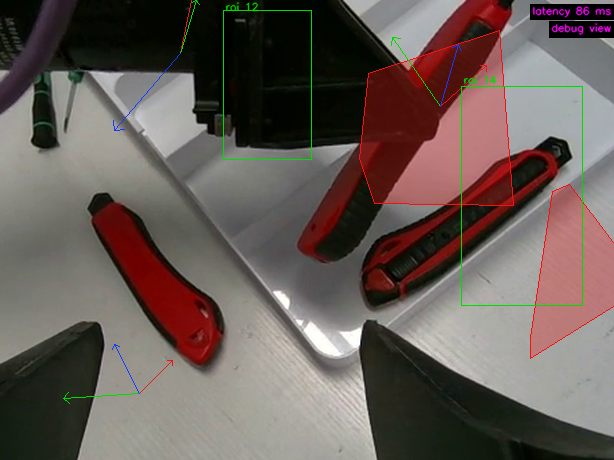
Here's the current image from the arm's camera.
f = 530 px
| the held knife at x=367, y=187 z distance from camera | 9.7 inches |
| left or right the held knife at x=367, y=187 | Right |
